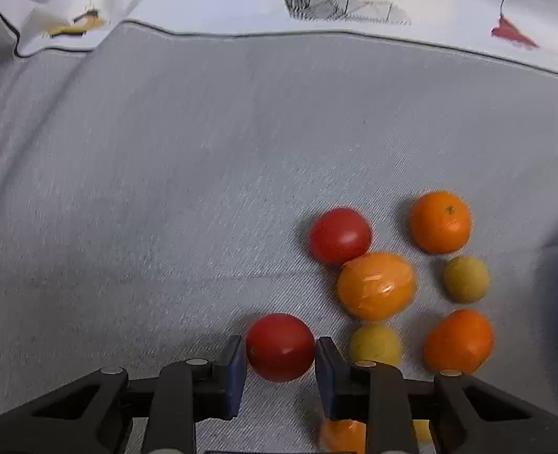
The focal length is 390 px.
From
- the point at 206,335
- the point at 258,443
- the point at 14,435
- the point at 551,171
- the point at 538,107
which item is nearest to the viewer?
the point at 14,435

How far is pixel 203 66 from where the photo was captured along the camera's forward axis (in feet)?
0.886

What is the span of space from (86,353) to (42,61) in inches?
9.09

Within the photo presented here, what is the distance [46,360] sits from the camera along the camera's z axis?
0.167 m

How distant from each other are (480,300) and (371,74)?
190 millimetres

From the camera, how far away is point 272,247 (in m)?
0.212

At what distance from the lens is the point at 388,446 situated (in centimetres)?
6.1

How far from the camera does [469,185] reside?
0.254 meters

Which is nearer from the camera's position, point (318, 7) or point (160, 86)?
point (160, 86)

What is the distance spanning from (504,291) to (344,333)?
11.6 centimetres

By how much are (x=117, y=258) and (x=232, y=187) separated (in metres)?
0.077

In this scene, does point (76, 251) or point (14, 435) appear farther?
point (76, 251)

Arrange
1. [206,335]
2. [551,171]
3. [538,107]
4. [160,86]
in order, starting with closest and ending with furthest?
[206,335] < [160,86] < [551,171] < [538,107]

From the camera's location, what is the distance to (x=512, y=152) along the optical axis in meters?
0.276

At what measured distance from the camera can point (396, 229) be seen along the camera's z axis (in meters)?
0.229

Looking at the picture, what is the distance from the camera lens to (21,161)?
21.2 cm

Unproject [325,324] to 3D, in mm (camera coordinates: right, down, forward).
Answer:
(24, 50, 196)

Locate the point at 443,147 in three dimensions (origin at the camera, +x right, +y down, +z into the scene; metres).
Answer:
(0.120, -0.059, 0.265)

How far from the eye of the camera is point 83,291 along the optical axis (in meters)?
0.187

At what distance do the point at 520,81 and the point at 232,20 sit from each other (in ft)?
0.948

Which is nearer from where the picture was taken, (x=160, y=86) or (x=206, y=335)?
(x=206, y=335)

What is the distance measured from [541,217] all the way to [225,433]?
0.266 meters

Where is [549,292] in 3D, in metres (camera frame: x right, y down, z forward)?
(0.190, 0.043, 0.223)
